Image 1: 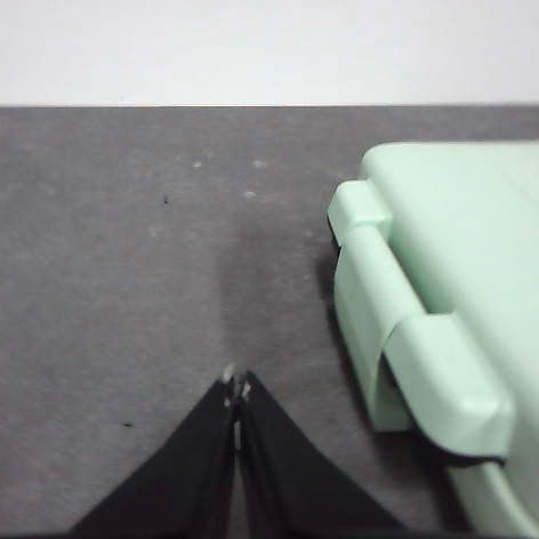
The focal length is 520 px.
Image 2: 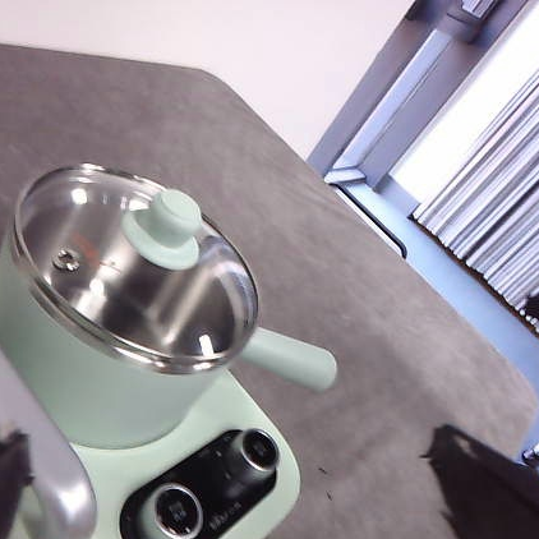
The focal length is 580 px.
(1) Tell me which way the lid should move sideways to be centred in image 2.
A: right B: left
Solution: A
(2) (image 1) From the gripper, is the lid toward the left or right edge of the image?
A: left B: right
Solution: B
